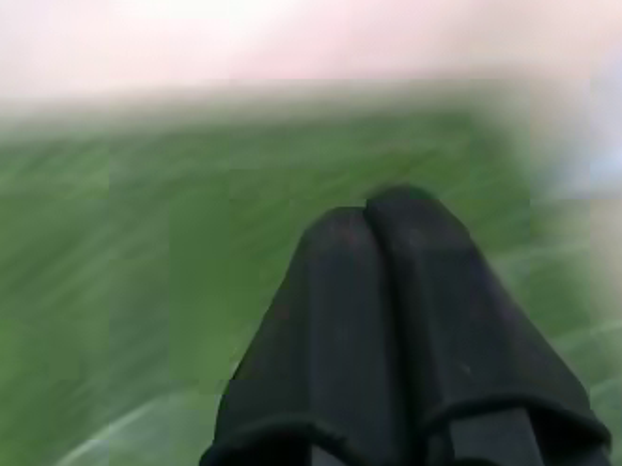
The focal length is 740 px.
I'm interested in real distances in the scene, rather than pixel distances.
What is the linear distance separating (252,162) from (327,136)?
24 mm

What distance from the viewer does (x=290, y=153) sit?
20.9 cm

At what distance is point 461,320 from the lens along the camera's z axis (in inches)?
2.62

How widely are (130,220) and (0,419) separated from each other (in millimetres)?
55

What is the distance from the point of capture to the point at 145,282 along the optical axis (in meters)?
0.185

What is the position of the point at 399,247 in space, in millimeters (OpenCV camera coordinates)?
(9, 1, 75)

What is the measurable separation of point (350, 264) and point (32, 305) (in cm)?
12.8

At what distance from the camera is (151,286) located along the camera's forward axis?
18.5 cm

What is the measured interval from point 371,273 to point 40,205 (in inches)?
5.65

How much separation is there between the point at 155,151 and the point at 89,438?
7.9 centimetres

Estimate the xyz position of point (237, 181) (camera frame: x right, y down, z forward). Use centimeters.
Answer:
(-2.0, -1.4, 20.3)

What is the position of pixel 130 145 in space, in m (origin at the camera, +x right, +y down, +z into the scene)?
(-0.050, -0.025, 0.208)

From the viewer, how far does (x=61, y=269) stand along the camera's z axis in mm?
186

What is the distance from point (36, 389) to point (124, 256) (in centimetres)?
3.7

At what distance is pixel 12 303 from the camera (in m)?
0.182

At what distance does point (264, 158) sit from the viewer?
0.681 feet

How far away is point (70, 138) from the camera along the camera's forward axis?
0.685 ft

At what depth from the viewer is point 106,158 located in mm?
205
